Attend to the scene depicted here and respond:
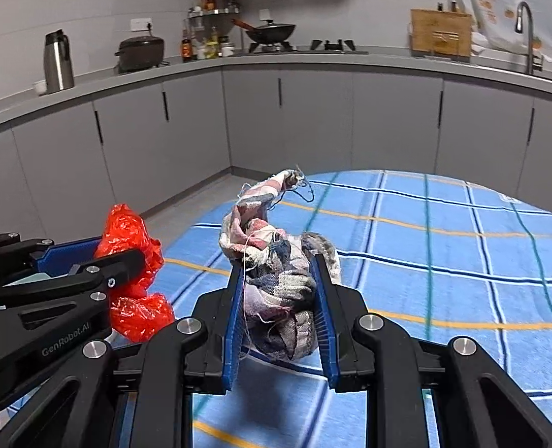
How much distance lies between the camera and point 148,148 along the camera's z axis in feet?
4.69

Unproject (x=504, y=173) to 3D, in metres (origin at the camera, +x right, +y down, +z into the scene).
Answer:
(1.010, -0.192, 1.105)

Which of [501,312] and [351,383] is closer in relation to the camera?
[351,383]

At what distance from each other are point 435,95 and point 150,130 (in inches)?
52.56

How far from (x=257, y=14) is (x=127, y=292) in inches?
91.76

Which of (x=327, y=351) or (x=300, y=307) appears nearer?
(x=327, y=351)

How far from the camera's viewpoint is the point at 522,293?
259 mm

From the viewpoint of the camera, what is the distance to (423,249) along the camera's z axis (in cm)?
34.9

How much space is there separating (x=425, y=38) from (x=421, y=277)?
5.353 feet

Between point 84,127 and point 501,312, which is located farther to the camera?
point 84,127

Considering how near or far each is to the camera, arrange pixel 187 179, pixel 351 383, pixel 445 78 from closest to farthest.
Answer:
1. pixel 351 383
2. pixel 445 78
3. pixel 187 179

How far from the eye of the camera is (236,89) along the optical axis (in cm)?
168.5

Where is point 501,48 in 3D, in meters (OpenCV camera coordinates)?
(1.281, -0.933, 1.211)

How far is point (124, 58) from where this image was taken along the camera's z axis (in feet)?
4.66

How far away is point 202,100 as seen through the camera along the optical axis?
1625 millimetres

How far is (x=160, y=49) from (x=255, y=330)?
5.852 ft

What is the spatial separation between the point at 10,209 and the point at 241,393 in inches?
48.94

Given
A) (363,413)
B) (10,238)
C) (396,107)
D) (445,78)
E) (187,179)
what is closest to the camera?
(10,238)

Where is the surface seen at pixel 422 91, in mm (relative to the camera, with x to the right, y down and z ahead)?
(633, -553, 1155)

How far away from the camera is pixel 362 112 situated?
1.36 meters

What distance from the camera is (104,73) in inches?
60.73

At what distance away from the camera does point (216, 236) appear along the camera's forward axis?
15.04 inches

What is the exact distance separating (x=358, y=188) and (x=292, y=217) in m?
0.13
